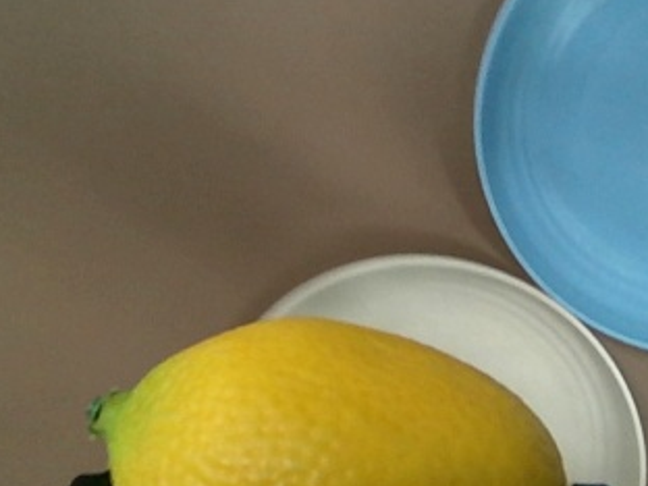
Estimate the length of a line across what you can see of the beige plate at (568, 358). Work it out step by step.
Actual size: about 16.0 cm
Edges: (334, 268), (645, 440)
Apparent size = sqrt((645 - 334)^2 + (440 - 268)^2) = 355 px
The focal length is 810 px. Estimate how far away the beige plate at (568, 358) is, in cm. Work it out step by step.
Depth = focal length * actual size / apparent size = 810 * 16.0 / 355 = 36.5 cm
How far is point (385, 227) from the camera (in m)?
0.373
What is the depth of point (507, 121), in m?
0.340
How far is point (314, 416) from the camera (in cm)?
12.9
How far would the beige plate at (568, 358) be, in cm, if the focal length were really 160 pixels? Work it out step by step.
Depth = focal length * actual size / apparent size = 160 * 16.0 / 355 = 7.2 cm
